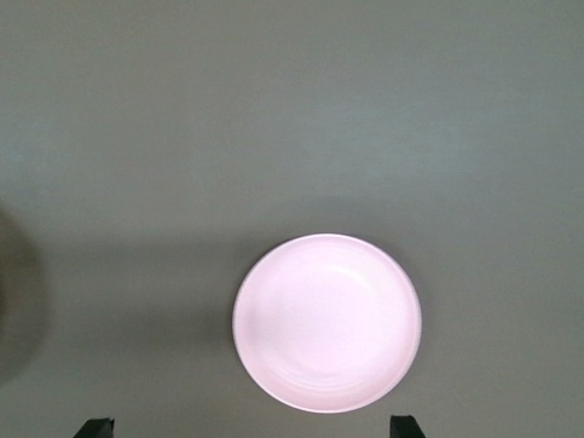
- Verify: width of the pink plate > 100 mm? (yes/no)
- yes
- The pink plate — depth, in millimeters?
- Roughly 512 mm.
